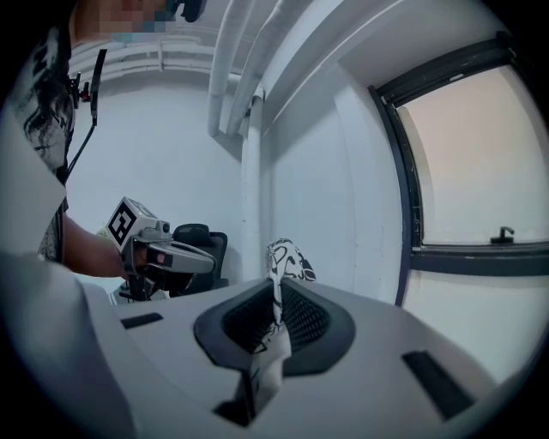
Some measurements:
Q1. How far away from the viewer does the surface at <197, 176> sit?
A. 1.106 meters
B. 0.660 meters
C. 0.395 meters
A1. A

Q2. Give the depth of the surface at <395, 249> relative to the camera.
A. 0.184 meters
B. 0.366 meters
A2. B

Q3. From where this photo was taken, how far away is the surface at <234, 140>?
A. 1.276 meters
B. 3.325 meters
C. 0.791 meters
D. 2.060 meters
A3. A

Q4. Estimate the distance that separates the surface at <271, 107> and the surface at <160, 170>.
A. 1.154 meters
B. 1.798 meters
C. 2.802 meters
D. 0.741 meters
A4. A

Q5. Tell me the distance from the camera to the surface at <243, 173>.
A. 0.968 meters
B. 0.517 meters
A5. A

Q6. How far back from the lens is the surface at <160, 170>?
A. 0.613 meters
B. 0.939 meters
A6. B

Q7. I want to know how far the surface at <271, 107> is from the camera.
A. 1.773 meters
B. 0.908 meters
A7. B

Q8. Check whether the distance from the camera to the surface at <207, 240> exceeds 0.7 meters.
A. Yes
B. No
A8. A

